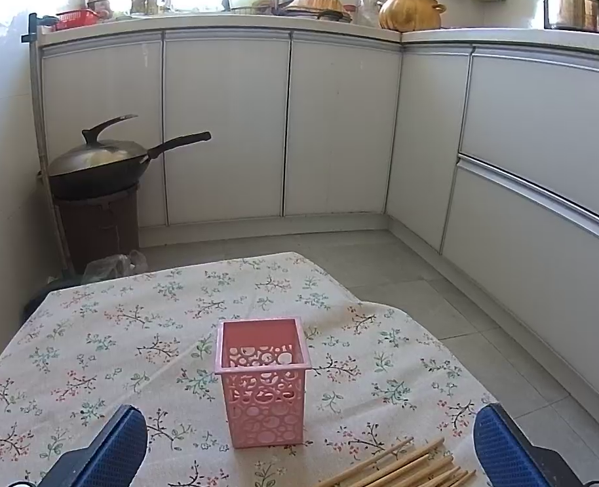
Pixel column 520, row 461 appears at a camera distance of 74 millimetres.
The distance separating pixel column 158, row 14 and pixel column 582, row 84 is roughly 1667 millimetres.
Pixel column 392, row 40 sits 1285 millimetres from the camera.
The front-to-back separation from pixel column 525, row 426 back to pixel column 158, row 14 is 864 millimetres.
